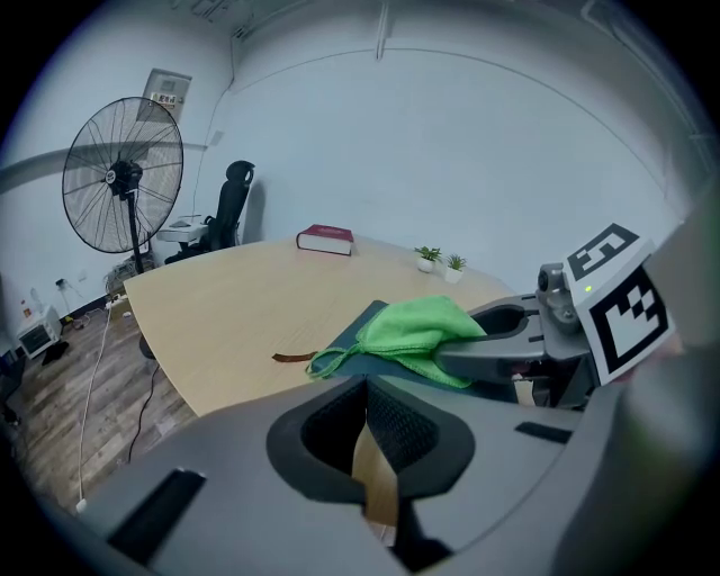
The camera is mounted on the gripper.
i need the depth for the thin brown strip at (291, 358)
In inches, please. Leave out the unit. 6.3
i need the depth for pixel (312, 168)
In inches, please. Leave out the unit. 40.2
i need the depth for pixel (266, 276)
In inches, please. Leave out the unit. 12.1
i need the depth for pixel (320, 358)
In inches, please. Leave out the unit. 6.2
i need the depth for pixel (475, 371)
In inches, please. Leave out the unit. 4.5
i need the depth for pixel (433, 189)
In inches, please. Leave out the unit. 33.2
